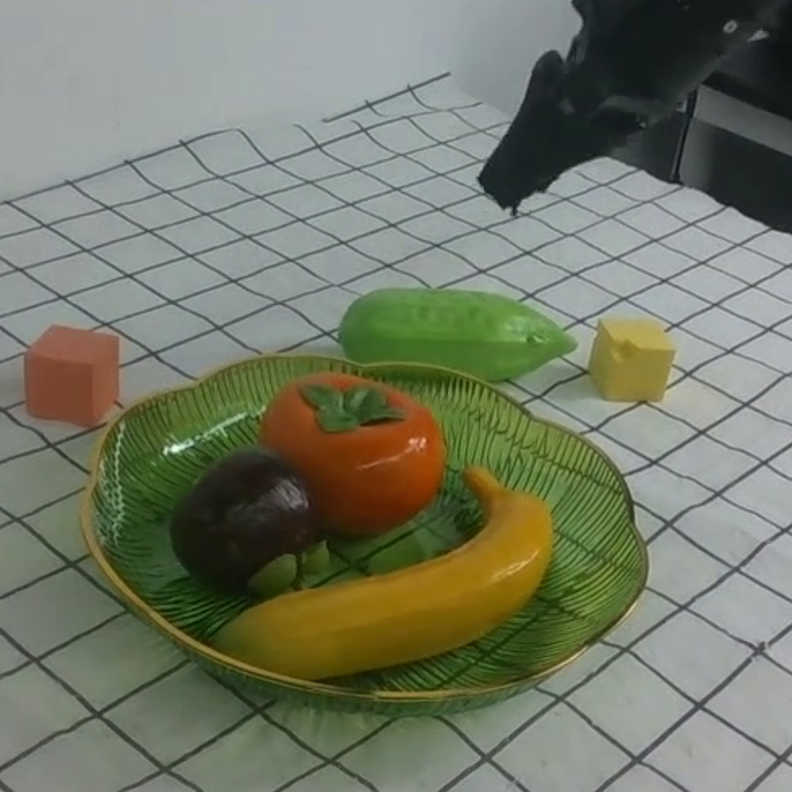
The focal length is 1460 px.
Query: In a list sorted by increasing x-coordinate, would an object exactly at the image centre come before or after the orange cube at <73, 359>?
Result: After.
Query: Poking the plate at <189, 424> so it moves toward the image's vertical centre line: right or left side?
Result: Left.
